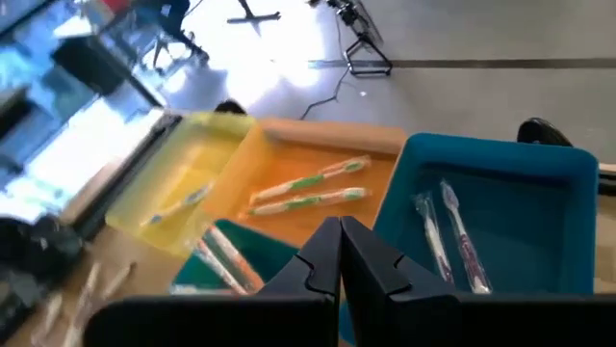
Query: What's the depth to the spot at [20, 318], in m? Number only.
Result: 0.523
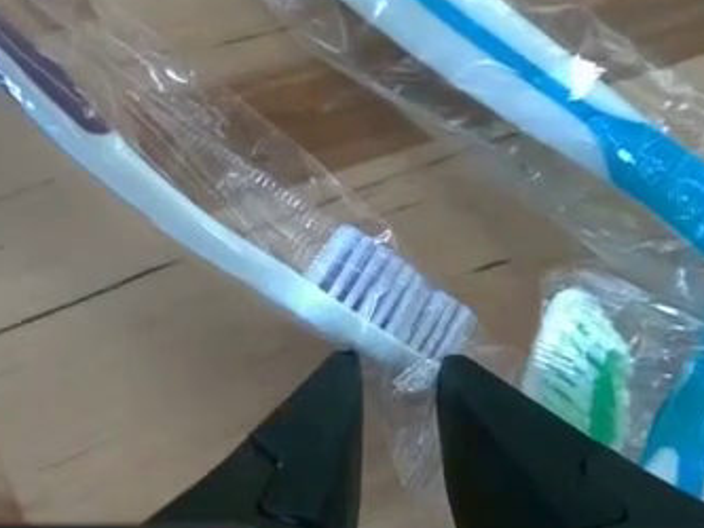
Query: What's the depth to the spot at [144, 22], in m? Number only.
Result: 0.101
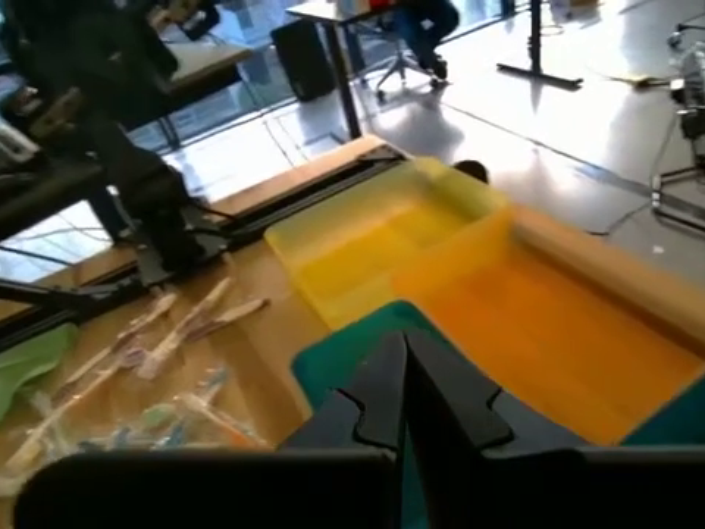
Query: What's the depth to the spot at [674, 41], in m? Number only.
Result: 2.929
